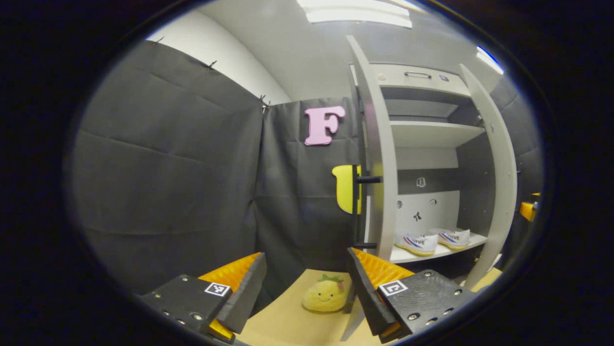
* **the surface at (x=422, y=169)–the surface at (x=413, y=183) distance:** 9 centimeters
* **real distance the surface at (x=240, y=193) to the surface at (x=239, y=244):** 38 centimeters
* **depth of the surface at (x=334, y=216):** 96 centimeters
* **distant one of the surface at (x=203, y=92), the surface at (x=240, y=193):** the surface at (x=240, y=193)
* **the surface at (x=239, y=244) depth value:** 84 centimeters
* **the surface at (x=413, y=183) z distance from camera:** 61 centimeters
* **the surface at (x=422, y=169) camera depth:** 59 centimeters
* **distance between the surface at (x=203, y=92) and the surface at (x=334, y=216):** 119 centimeters
